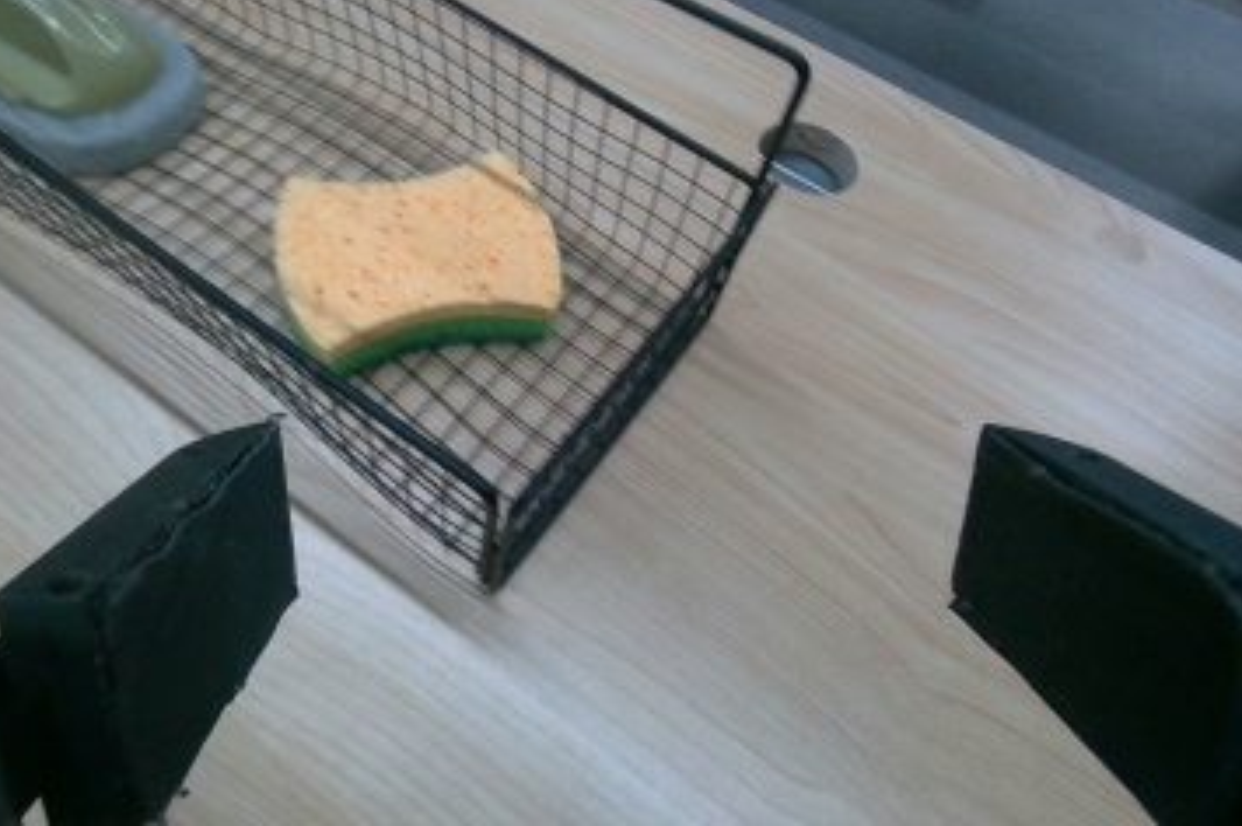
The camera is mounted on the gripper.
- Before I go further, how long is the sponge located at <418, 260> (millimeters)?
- 97 millimetres, roughly.
